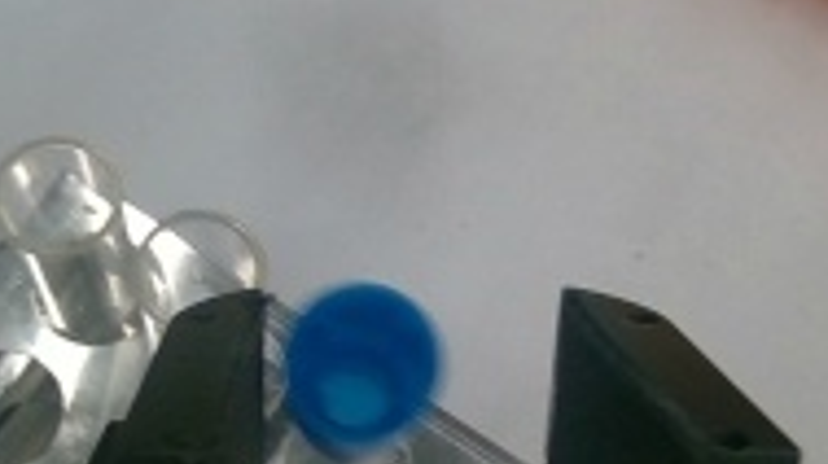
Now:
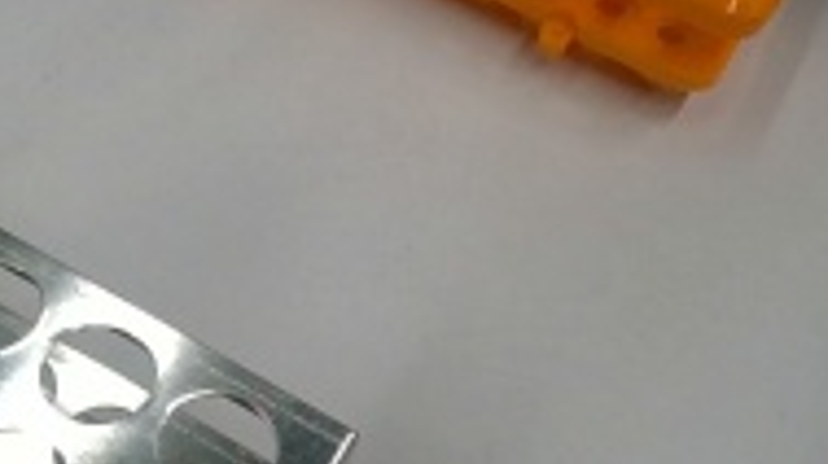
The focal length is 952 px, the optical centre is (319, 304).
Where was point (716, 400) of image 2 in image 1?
out of view
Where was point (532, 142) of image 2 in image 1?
out of view
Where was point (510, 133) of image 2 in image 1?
out of view
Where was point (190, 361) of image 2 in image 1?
out of view
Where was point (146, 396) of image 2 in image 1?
out of view
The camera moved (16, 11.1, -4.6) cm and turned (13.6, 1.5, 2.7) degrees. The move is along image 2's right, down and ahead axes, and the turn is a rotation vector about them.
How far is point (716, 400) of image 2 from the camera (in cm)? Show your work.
In image 1: out of view, so can't triangulate
Depth by eye ≈ 25.7 cm
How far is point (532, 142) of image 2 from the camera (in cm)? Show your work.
In image 1: out of view, so can't triangulate
Depth by eye ≈ 30.2 cm
